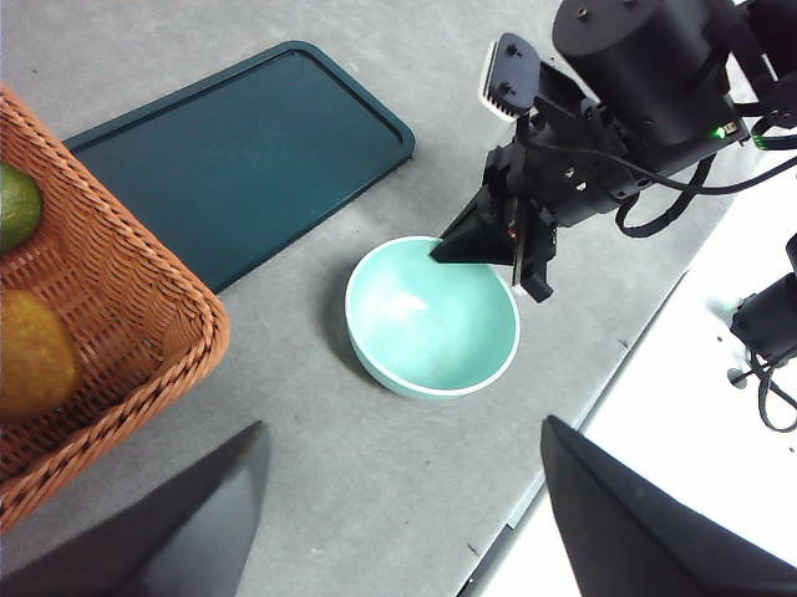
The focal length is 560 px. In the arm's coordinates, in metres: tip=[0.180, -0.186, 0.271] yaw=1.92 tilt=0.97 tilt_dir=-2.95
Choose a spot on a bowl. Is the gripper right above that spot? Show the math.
Bowl: at (432, 326)
Where the gripper would land: (314, 587)
Error right in the image ≈ 0.073 m
Error up in the image ≈ 0.178 m
Image right, in the arm's axes = (cos(yaw), sin(yaw)) = (cos(1.92), sin(1.92)) = (-0.342, 0.940)
Image up, in the arm's axes = (-sin(yaw), cos(yaw)) = (-0.940, -0.342)
Move = error right * image right + error up * image up = 0.073 * (-0.342, 0.940) + 0.178 * (-0.940, -0.342) = (-0.192, 0.008) m
Goal = tip + move = (0.180, -0.186) + (-0.192, 0.008) = (-0.012, -0.178) m
Length of the move = sqrt((-0.192)^2 + 0.008^2) = 0.192 m
Lined up (within 0.02 m)? 0.192 >= 0.02, so no
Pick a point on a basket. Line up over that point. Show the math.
Basket: at (147, 326)
Where the gripper would land: (314, 587)
Error right in the image ≈ -0.118 m
Error up in the image ≈ 0.140 m
Image right, in the arm's axes = (cos(yaw), sin(yaw)) = (cos(1.92), sin(1.92)) = (-0.342, 0.940)
Image up, in the arm's axes = (-sin(yaw), cos(yaw)) = (-0.940, -0.342)
Move = error right * image right + error up * image up = -0.118 * (-0.342, 0.940) + 0.140 * (-0.940, -0.342) = (-0.091, -0.159) m
Goal = tip + move = (0.180, -0.186) + (-0.091, -0.159) = (0.089, -0.345) m
Length of the move = sqrt((-0.091)^2 + (-0.159)^2) = 0.183 m
Lined up already (within 0.02 m)? 0.183 >= 0.02, so no
